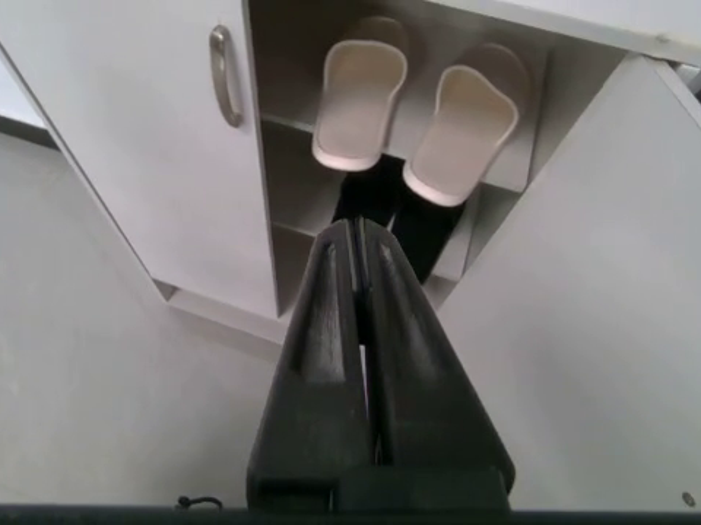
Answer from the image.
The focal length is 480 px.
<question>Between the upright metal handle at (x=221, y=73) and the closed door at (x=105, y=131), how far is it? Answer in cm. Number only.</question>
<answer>23.1</answer>
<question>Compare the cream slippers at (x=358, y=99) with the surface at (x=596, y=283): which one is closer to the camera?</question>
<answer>surface at (x=596, y=283)</answer>
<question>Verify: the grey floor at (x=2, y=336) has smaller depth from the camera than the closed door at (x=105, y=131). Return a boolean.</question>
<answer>false</answer>
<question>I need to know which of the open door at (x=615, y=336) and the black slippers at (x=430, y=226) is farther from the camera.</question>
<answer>black slippers</answer>
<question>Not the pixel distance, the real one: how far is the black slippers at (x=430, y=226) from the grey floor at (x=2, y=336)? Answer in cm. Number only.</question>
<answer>99.7</answer>
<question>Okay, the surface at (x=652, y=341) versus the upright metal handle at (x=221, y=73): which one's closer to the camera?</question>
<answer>surface at (x=652, y=341)</answer>
